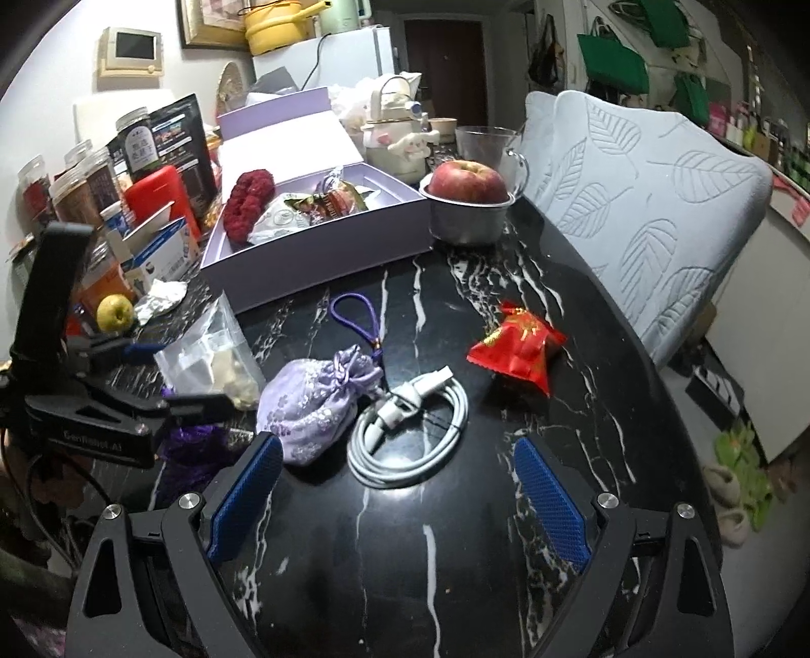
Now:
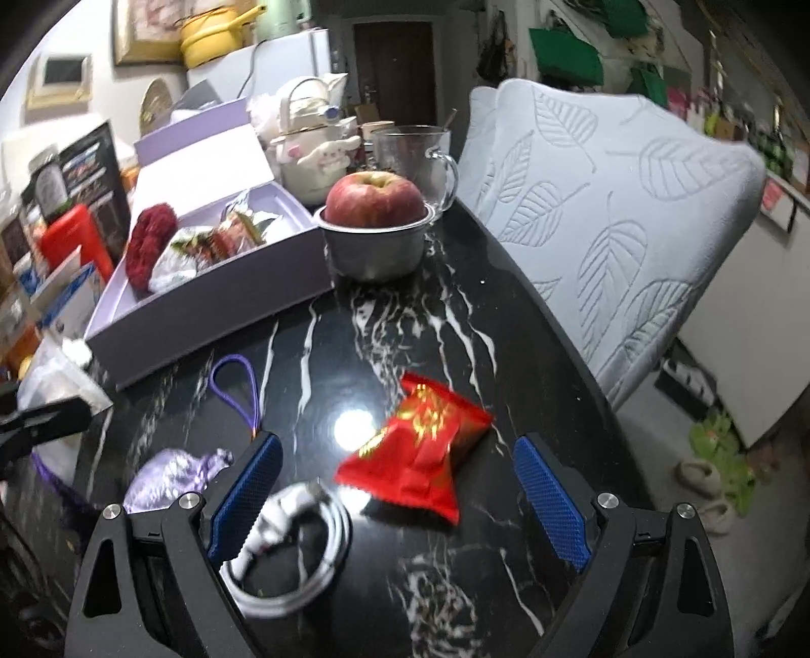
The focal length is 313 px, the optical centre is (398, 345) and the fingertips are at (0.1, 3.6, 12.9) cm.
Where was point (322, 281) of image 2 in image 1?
[423, 243]
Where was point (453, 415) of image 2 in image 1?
[542, 328]
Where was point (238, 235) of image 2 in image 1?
[350, 199]
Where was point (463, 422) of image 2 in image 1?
[549, 332]
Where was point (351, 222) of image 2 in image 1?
[455, 197]
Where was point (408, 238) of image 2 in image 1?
[497, 214]
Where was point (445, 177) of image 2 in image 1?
[519, 172]
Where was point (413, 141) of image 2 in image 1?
[490, 140]
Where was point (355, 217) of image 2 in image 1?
[459, 193]
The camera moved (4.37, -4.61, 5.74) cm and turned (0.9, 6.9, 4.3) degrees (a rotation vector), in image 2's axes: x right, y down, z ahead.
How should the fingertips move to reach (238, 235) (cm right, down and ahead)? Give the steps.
In image 1: (350, 199)
Lens distortion: too large to triangulate
Depth by eye ≈ 24.1 cm
Right of the camera ≈ -14.3 cm
Down from the camera ≈ -9.8 cm
From the fingertips = (right, down, depth) - fingertips = (-14.3, -9.8, 24.1) - (0.1, 3.6, 12.9) = (-14.4, -13.4, 11.2) cm
Between the fingers? no
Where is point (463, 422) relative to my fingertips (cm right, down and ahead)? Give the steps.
In image 1: (549, 332)
Lens distortion: small
Corrected for the turn = (549, 332) rotated by (-0.9, -6.9, -4.3) degrees = (504, 328)
Disparity in y = 328 - 422 = -94 px
Pixels from centre = 328 - 345 = -17 px
Depth = (focal length * move down - pixels from centre * move ahead) / disparity = (313 * (-4.61) - (-17) * 5.74) / (-94) = (-1442.93 - (-97.58)) / (-94) = -1345.35 / (-94) = 14.3 cm
Right of the camera ≈ 3.1 cm
Down from the camera ≈ 3.7 cm
From the fingertips = (right, down, depth) - fingertips = (3.1, 3.7, 14.3) - (0.1, 3.6, 12.9) = (3.0, 0.1, 1.4) cm
Between the fingers? maybe
